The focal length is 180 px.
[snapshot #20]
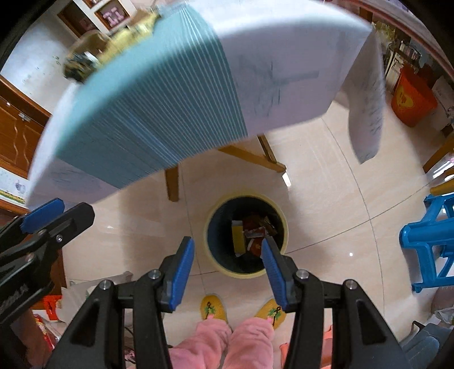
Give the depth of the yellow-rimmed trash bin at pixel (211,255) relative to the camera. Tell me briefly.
Maybe 45.3 cm.
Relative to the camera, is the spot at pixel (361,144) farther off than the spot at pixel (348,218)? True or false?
False.
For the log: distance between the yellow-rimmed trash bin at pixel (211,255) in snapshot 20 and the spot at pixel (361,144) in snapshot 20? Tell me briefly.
roughly 43.8 cm
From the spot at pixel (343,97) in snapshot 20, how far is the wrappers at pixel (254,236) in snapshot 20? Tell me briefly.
Best guess: 52.1 cm.
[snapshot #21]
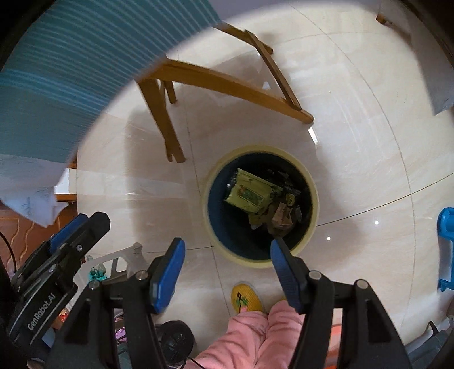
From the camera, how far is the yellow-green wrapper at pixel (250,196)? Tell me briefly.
The camera is 42.3 cm from the yellow-green wrapper at pixel (250,196).
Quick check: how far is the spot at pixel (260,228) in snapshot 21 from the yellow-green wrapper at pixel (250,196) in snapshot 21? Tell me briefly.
~13.4 cm
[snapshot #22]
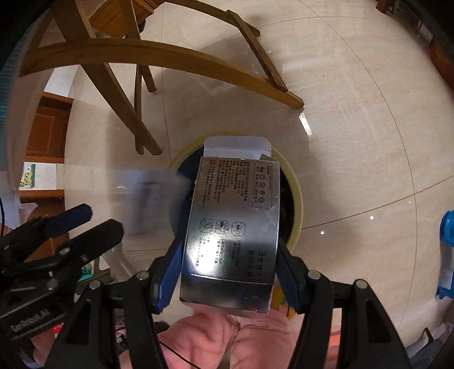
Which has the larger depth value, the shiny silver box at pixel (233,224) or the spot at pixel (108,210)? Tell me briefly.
The spot at pixel (108,210) lies farther out.
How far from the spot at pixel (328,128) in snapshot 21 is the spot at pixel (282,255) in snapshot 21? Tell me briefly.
It's about 52.8 cm.
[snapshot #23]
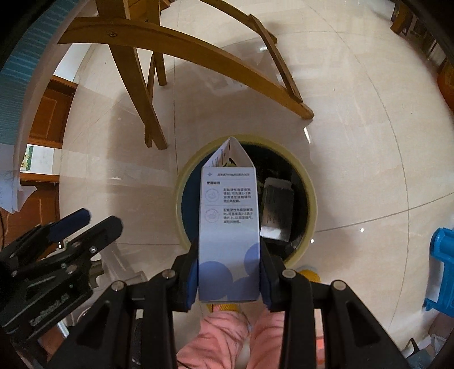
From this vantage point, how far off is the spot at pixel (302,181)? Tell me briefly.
22.8 cm or so.
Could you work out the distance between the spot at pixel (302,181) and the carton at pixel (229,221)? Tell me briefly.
Around 17.1 cm, point to point.
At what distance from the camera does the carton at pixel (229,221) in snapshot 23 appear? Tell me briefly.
Estimated at 9.7 cm.
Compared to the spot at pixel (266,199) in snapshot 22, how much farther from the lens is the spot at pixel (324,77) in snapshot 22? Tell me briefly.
25.6 cm.
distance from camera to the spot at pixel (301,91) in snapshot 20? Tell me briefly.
It's roughly 17.2 cm from the lens.
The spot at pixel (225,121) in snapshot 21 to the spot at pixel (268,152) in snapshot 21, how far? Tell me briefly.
That's roughly 36.2 cm.
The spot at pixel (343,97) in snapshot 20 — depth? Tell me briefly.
Roughly 19.1 cm from the viewpoint.
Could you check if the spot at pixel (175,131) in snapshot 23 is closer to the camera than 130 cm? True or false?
True.
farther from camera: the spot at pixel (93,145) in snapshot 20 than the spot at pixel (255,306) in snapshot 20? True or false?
False.
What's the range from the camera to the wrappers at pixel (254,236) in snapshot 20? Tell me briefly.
Around 61.0 cm.
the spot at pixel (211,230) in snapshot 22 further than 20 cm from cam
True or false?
False.
